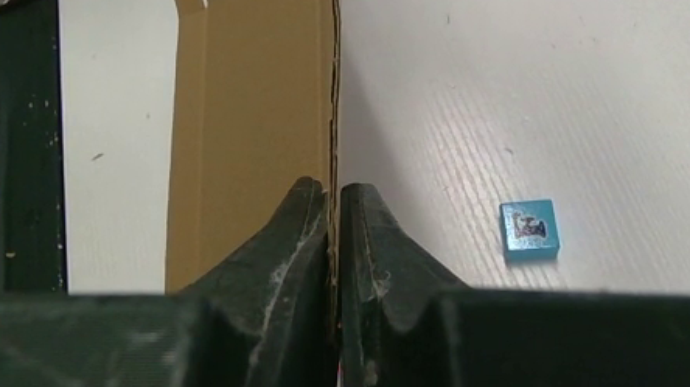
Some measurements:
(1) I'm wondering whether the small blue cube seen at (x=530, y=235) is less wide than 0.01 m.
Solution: no
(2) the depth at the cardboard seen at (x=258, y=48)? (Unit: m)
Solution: I'd estimate 0.36 m.
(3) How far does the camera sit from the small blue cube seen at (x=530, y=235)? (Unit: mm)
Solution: Somewhere near 334 mm.
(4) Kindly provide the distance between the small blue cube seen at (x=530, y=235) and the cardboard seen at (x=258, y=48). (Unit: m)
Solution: Roughly 0.19 m in a straight line.
